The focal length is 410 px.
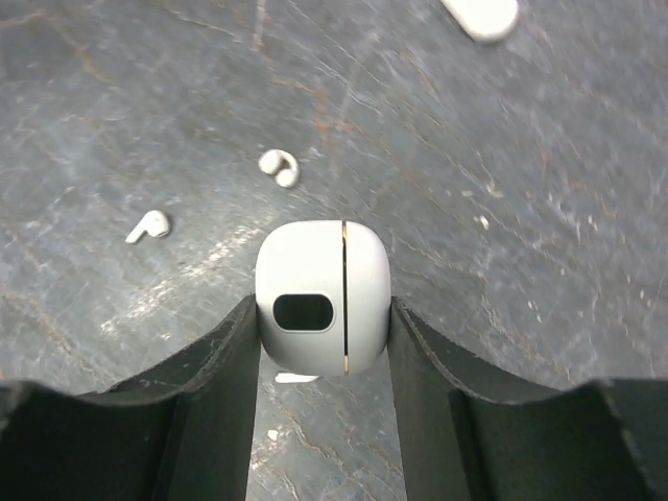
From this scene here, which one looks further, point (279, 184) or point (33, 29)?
point (33, 29)

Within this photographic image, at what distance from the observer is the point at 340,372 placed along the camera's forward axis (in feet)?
0.442

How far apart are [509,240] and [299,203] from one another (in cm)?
14.9

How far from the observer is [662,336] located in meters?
0.272

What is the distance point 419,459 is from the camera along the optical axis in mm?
93

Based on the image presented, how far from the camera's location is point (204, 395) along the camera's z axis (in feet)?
0.239

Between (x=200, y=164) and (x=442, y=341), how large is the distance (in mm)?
243

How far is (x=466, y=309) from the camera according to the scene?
0.906 ft

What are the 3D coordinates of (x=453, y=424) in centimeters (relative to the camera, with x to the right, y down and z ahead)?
(2.0, 2.9, 6.7)

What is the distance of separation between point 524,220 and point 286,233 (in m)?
0.214

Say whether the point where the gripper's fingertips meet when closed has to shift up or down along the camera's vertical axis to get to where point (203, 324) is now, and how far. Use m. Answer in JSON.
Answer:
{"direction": "down", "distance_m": 0.029}

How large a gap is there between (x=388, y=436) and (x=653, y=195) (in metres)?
0.250

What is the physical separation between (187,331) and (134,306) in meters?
0.042

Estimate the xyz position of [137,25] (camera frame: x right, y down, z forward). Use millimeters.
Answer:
(-150, -174, 310)

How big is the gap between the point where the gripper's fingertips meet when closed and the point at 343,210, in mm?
147

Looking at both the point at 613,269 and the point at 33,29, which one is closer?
the point at 613,269

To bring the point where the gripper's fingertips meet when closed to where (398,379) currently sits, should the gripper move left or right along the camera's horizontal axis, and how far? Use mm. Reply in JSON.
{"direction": "right", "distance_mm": 21}

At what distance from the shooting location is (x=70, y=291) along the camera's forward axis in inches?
11.12

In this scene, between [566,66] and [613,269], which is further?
[566,66]

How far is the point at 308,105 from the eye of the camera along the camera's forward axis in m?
0.299

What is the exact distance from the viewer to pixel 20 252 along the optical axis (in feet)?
0.942

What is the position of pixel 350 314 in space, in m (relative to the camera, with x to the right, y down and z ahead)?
(0.006, 0.020, 0.128)

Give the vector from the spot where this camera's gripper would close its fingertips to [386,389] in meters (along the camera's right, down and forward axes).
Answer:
(0.038, 0.071, 0.121)

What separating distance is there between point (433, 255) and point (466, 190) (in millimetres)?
52

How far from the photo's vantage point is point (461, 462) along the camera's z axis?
0.063 metres
